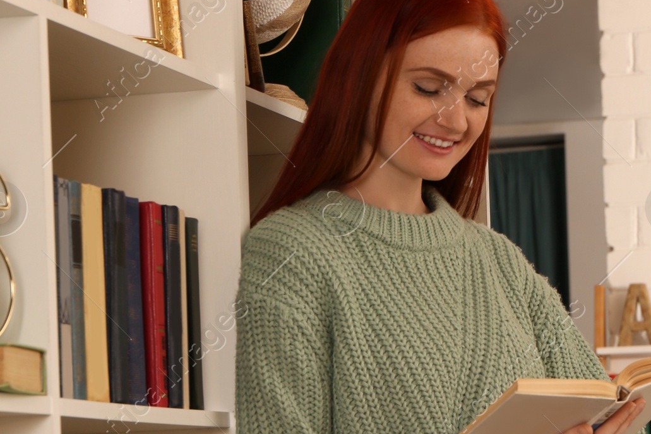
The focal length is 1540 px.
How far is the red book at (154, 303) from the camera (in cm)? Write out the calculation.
Edges: (150, 201), (156, 407)
Real span ≈ 20.2 cm
Apparent span = √((156 - 150)² + (407 - 201)²) = 206 px
Distance from the camera = focal length · real span / apparent span = 1540 · 20.2 / 206 = 151.0 cm
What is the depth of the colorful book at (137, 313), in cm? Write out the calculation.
Edges: (131, 196), (138, 405)
Real span ≈ 20.1 cm
Apparent span = √((138 - 131)² + (405 - 196)²) = 209 px
Distance from the camera = focal length · real span / apparent span = 1540 · 20.1 / 209 = 148.1 cm
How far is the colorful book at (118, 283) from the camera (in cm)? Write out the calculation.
Edges: (112, 188), (119, 402)
Real span ≈ 20.3 cm
Apparent span = √((119 - 112)² + (402 - 188)²) = 214 px
Distance from the camera = focal length · real span / apparent span = 1540 · 20.3 / 214 = 146.1 cm
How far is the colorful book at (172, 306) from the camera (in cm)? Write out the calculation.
Edges: (170, 205), (176, 407)
Real span ≈ 20.3 cm
Apparent span = √((176 - 170)² + (407 - 205)²) = 202 px
Distance from the camera = focal length · real span / apparent span = 1540 · 20.3 / 202 = 154.8 cm
